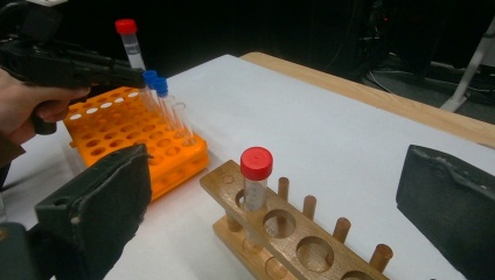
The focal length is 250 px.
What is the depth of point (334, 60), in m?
1.549
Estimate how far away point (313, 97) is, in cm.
46.4
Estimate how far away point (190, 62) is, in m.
1.278
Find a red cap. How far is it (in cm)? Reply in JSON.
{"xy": [257, 159], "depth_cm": 16.0}
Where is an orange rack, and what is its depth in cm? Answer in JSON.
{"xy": [110, 124], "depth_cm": 35.6}
